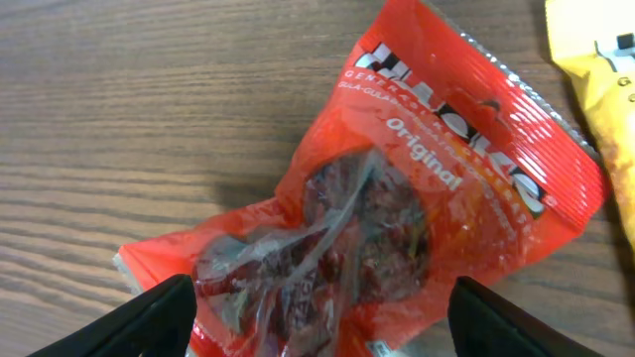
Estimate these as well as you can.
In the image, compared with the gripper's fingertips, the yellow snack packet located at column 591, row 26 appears higher.
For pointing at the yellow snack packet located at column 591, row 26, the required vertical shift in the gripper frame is up.
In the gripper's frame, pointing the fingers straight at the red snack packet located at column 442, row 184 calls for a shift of 4 centimetres right and 3 centimetres up.
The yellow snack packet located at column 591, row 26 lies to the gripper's right.
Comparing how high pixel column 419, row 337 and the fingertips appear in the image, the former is lower.
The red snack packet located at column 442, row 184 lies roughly 5 centimetres from the fingertips.
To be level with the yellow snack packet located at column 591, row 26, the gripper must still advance 6 centimetres.
